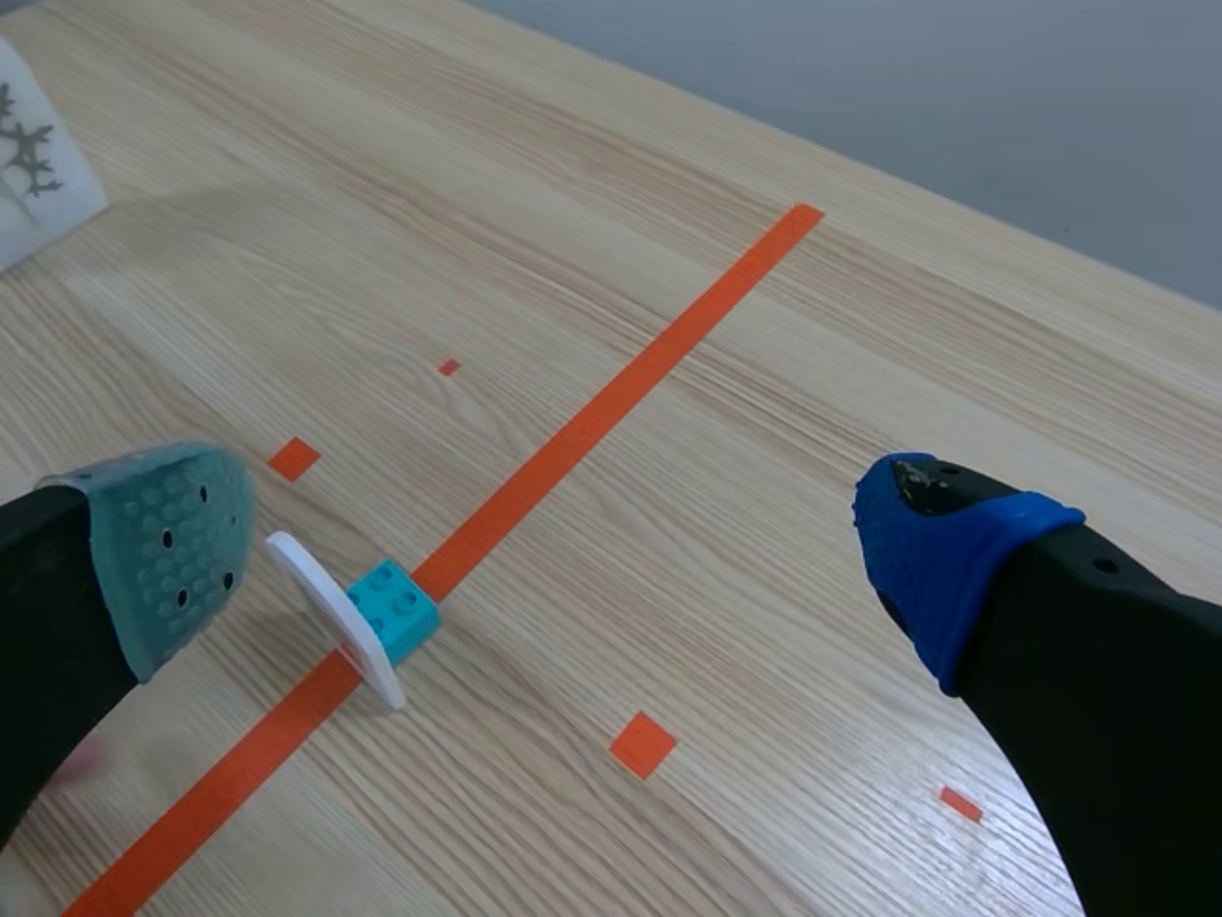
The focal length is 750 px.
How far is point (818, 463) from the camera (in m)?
0.359
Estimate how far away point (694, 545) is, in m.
0.335
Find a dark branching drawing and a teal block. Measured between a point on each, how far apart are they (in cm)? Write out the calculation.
Dark branching drawing: pixel (23, 161), depth ~ 42.3 cm
Teal block: pixel (401, 612), depth ~ 29.5 cm
Offset in the image plane ~ 34.5 cm
Depth offset = 42.3 - 29.5 = 12.8 cm
Distance = sqrt(offset in the image plane**2 + depth offset**2) = sqrt(34.5**2 + 12.8**2) = 36.8 cm
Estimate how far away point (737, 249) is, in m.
0.443
